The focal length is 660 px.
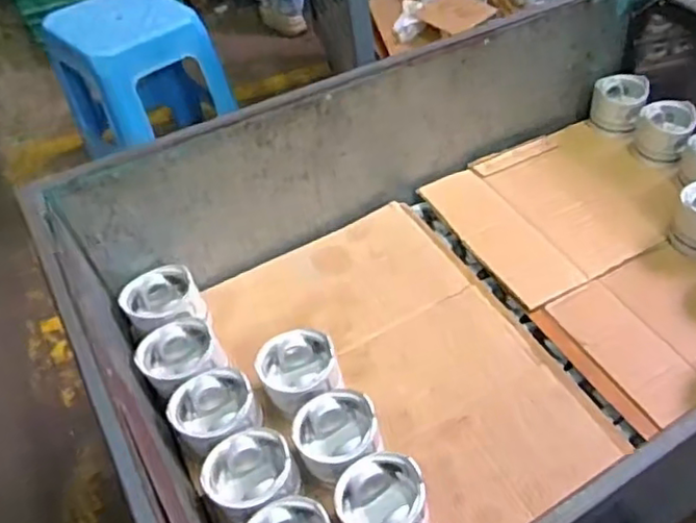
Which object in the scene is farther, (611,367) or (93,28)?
(93,28)

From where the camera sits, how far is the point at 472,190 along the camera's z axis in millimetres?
1222

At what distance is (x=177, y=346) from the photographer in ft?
3.274

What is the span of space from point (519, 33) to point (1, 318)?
1356 millimetres

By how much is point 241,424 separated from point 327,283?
0.313m

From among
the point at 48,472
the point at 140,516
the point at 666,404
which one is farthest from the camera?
the point at 48,472

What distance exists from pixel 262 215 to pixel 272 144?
12.9 centimetres

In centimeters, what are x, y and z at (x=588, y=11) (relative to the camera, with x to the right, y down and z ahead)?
(44.5, -45.6, 118.2)

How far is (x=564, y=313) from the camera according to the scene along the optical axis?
99.1 cm

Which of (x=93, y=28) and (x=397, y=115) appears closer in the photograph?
(x=397, y=115)

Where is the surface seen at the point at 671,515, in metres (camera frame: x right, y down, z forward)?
(0.616, 0.483, 1.138)

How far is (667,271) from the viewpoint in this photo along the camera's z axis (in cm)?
101.3

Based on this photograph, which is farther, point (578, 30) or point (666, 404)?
point (578, 30)

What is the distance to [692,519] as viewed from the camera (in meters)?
1.137

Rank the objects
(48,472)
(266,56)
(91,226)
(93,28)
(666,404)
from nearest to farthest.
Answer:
(666,404)
(91,226)
(48,472)
(93,28)
(266,56)

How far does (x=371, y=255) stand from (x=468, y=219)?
186mm

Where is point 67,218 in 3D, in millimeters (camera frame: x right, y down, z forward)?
(-364, -53, 969)

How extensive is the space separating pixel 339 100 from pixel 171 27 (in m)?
0.745

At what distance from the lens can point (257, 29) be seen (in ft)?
8.892

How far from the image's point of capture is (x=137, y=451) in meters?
0.646

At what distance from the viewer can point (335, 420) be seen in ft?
2.842

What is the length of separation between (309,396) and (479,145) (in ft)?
2.063

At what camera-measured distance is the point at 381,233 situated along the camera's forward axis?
116.9 centimetres
